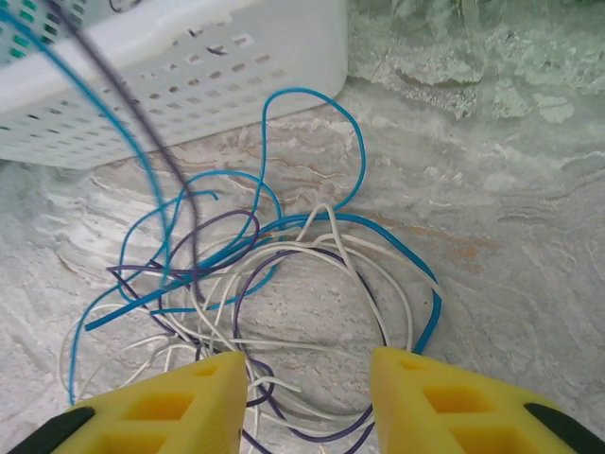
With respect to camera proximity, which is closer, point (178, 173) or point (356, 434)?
point (356, 434)

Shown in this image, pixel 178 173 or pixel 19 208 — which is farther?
pixel 19 208

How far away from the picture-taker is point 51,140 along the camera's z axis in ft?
0.60

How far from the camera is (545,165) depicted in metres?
0.15

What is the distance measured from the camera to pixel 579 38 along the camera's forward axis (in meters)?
0.16

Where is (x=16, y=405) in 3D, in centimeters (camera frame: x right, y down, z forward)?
(-17.3, 10.7, 22.0)

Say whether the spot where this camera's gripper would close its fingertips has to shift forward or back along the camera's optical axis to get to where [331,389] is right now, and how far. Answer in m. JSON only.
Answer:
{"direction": "forward", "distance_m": 0.062}

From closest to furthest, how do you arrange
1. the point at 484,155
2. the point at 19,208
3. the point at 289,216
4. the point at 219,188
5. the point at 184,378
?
the point at 184,378 < the point at 484,155 < the point at 289,216 < the point at 219,188 < the point at 19,208

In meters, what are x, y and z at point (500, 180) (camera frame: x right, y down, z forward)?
(0.082, -0.020, 0.153)

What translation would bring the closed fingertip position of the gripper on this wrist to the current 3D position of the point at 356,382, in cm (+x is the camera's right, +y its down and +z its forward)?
(2.1, 2.9, 5.9)

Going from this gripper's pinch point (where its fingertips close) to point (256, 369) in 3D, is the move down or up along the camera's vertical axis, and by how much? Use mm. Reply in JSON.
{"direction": "down", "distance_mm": 30}

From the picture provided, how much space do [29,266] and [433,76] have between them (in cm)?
28.0

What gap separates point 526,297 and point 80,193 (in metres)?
0.27

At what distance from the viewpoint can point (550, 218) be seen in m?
0.14

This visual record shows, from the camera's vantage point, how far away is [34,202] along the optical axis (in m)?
0.27

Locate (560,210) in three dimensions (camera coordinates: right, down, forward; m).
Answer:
(0.099, -0.007, 0.141)

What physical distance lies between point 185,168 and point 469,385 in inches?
7.64

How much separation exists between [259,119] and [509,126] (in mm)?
121

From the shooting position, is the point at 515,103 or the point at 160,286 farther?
the point at 160,286

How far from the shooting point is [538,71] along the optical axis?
0.16 meters

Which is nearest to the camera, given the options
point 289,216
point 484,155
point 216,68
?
point 216,68

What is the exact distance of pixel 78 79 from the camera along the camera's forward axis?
0.11 m

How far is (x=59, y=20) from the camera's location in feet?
0.87

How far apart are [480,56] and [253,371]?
7.09 inches

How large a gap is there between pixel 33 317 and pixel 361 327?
21.5cm

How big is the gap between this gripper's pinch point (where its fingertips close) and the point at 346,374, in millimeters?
68

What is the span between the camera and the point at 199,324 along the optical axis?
7.36 inches
